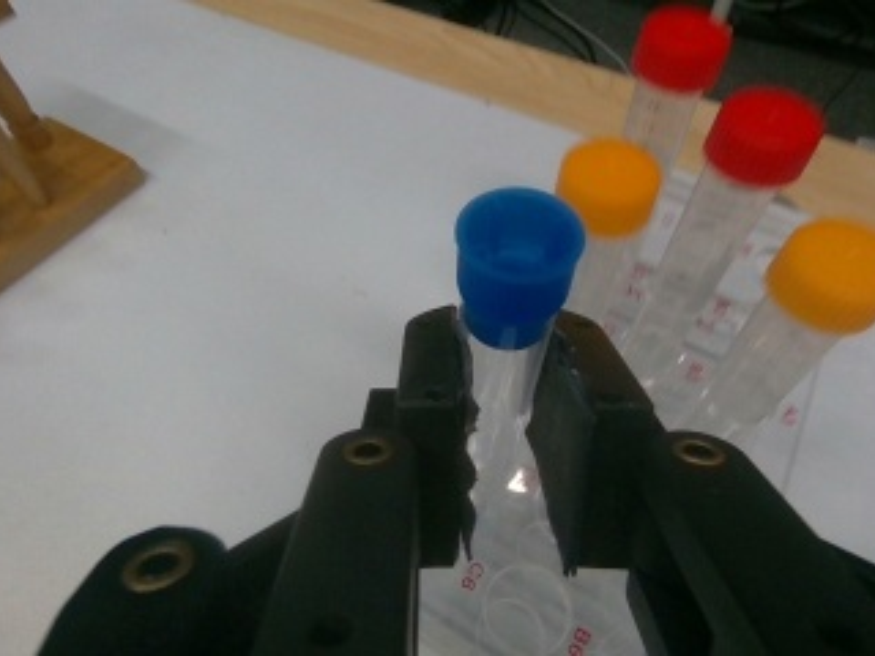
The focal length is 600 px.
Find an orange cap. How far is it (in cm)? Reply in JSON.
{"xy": [838, 274], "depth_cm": 10.6}
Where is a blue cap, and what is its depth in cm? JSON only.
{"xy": [518, 225], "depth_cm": 6.4}
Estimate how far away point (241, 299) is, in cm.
25.6
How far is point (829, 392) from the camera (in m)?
0.23
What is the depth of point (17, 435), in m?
0.22
